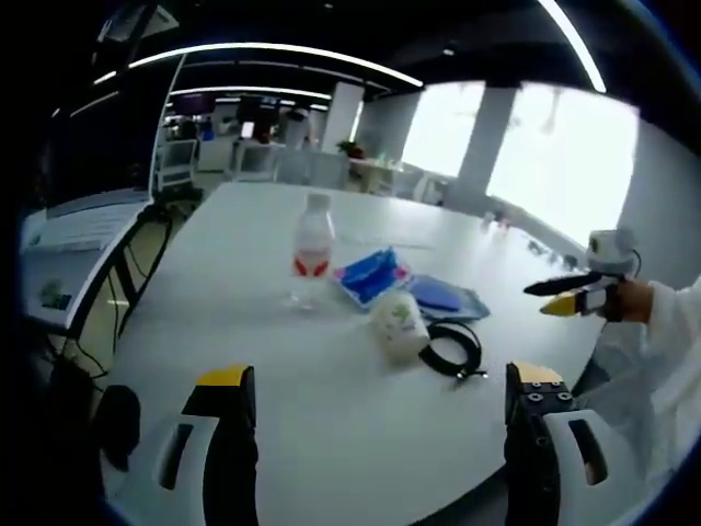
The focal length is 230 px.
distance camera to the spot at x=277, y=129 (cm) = 212.4
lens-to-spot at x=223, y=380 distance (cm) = 7.9
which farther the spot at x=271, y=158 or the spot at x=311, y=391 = spot at x=271, y=158
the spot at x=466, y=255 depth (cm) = 74.9
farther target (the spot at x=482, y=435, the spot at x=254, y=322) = spot at x=254, y=322
